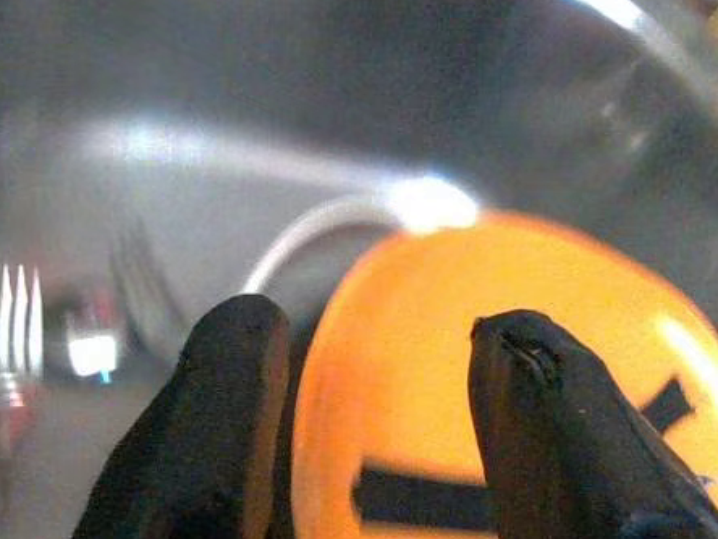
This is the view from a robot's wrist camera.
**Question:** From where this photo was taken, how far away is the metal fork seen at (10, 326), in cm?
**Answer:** 23.9 cm.

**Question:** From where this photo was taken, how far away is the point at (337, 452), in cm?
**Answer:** 16.1 cm.

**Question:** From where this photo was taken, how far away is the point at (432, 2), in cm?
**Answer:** 29.5 cm.

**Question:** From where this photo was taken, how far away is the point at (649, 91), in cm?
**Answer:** 32.4 cm.

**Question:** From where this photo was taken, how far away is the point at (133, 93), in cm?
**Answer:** 27.3 cm.

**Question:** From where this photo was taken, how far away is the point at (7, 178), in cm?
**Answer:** 25.2 cm.

